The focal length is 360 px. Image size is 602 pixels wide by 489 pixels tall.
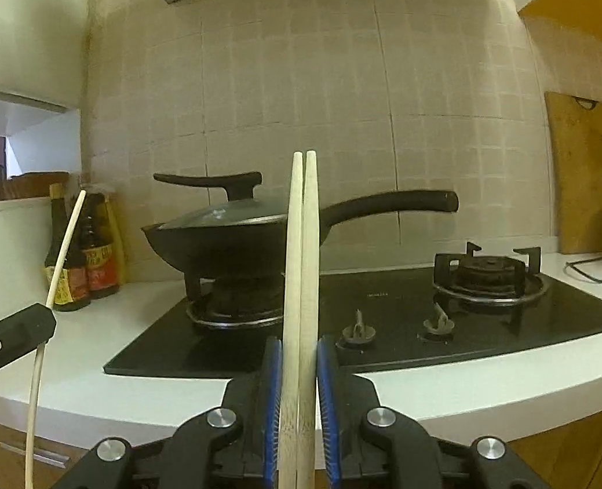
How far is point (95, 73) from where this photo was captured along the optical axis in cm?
80.5

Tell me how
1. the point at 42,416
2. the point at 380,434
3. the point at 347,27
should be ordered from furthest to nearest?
the point at 347,27
the point at 42,416
the point at 380,434

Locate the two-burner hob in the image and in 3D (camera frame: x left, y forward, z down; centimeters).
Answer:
[477,305], at (-26.8, 48.8, 8.9)

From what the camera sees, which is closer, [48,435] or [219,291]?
[48,435]

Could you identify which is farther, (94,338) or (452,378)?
(94,338)

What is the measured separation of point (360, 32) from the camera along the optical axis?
0.766m

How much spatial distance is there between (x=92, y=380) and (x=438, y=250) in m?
0.778

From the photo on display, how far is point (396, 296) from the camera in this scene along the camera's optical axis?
0.576 meters

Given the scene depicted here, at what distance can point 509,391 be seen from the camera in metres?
0.271

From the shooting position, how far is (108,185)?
2.730 feet

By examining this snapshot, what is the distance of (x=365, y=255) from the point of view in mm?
847

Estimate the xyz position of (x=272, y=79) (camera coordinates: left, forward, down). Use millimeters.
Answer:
(68, 796, -401)

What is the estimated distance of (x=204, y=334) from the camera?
47.9 centimetres

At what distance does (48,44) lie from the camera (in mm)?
625

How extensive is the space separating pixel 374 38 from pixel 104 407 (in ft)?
2.985

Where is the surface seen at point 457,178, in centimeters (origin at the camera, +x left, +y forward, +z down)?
(-38.4, 80.8, -16.6)

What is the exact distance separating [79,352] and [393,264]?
698 mm

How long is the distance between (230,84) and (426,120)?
0.483 meters
